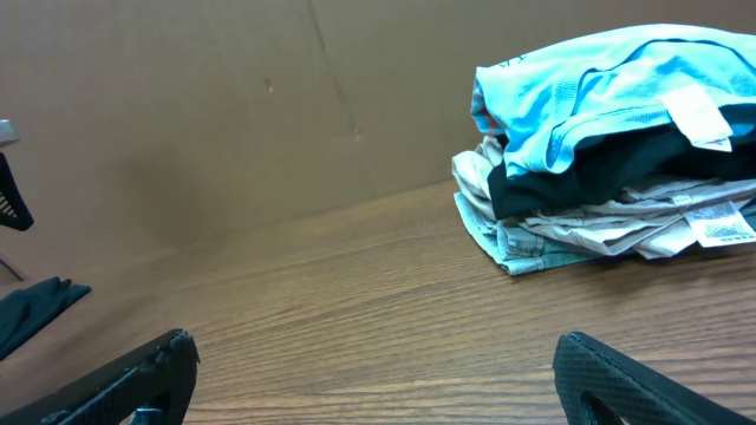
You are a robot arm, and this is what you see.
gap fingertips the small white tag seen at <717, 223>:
0.328 m
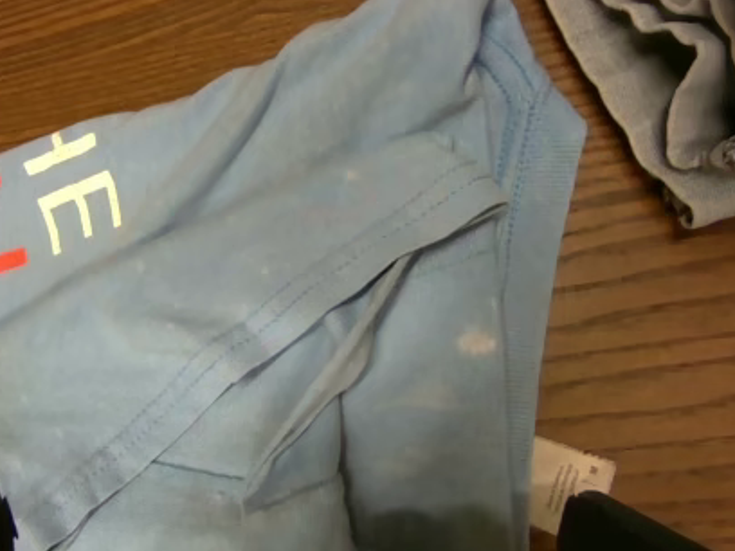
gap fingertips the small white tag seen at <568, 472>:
0.120 m
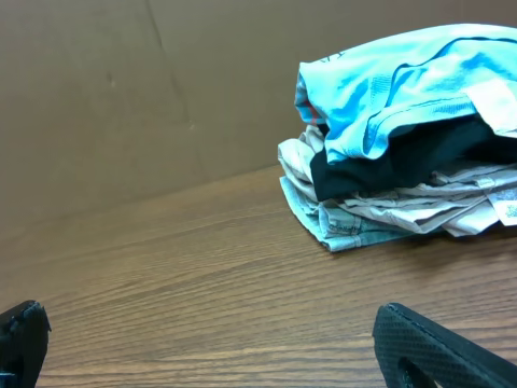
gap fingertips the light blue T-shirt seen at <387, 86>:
0.304 m
